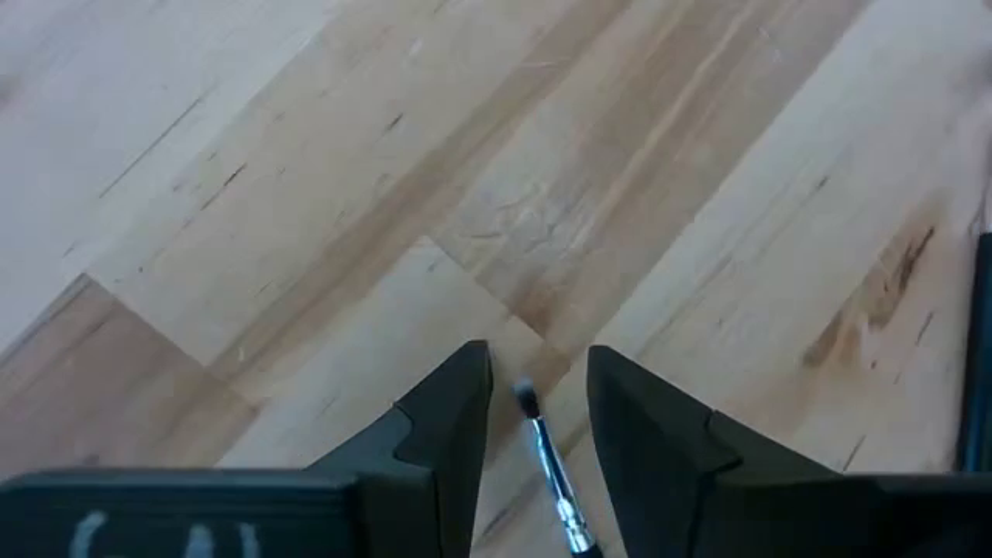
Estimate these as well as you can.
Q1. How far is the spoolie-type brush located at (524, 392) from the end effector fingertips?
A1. 0.009 m.

